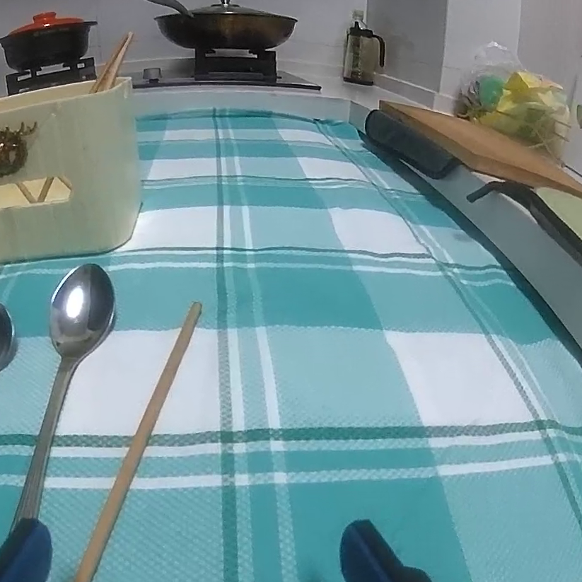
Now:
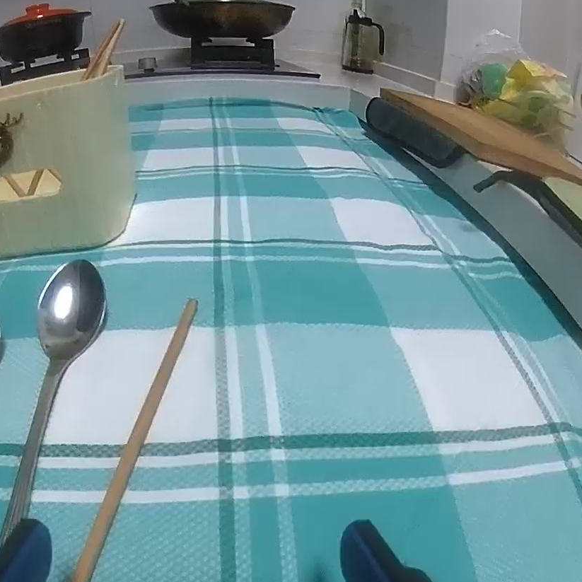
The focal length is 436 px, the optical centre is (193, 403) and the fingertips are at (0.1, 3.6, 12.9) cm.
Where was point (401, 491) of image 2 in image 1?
[392, 480]
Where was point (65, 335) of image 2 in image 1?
[76, 334]
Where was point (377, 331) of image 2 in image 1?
[371, 334]
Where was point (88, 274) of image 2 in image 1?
[99, 277]
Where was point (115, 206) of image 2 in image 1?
[122, 214]
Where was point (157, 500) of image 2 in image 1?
[163, 486]
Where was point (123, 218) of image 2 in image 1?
[130, 225]
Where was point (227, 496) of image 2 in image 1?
[229, 483]
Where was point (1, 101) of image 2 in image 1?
[16, 110]
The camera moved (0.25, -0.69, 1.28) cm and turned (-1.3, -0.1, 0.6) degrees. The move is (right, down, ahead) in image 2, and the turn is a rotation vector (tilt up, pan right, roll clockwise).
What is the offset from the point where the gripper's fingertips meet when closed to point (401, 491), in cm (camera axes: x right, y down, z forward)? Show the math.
Match in image 1: (392, 480)
Lens distortion: too large to triangulate
Depth by eye ≈ 16.1 cm
Right of the camera ≈ 8.5 cm
Down from the camera ≈ 3.6 cm
From the fingertips = (right, down, depth) - fingertips = (8.5, 3.6, 16.1) - (0.1, 3.6, 12.9) = (8.4, 0.0, 3.2) cm
Between the fingers? no
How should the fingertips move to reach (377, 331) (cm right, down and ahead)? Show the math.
Match in image 1: (371, 334)
Lens distortion: too large to triangulate
Depth by eye ≈ 22.5 cm
Right of the camera ≈ 10.2 cm
Down from the camera ≈ -4.0 cm
From the fingertips = (right, down, depth) - fingertips = (10.2, -4.0, 22.5) - (0.1, 3.6, 12.9) = (10.1, -7.6, 9.6) cm
Between the fingers? no
